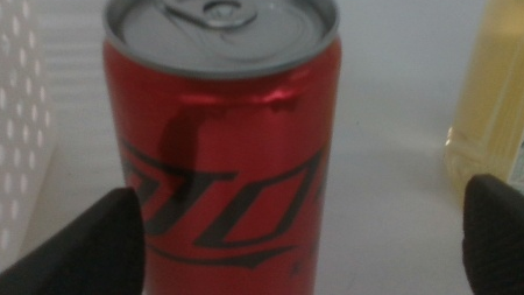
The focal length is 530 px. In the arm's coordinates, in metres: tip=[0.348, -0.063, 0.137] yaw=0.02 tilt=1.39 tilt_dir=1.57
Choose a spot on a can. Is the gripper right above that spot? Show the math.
Can: pixel (221, 132)
Going straight down, the gripper lands: below the image
Gap right in the image ~ -0.020 m
Gap up in the image ~ 0.007 m
Image right, in the arm's axes = (cos(yaw), sin(yaw)) = (cos(0.02), sin(0.02)) = (1.000, 0.020)
Image up, in the arm's axes = (-sin(yaw), cos(yaw)) = (-0.020, 1.000)
Move = gap right * image right + gap up * image up = -0.020 * (1.000, 0.020) + 0.007 * (-0.020, 1.000) = (-0.020, 0.007) m
Goal = tip + move = (0.348, -0.063) + (-0.020, 0.007) = (0.328, -0.056) m
Distance to move = sqrt((-0.020)**2 + 0.007**2) = 0.021 m
Lined up (within 0.02 m)? 0.021 >= 0.02, so no
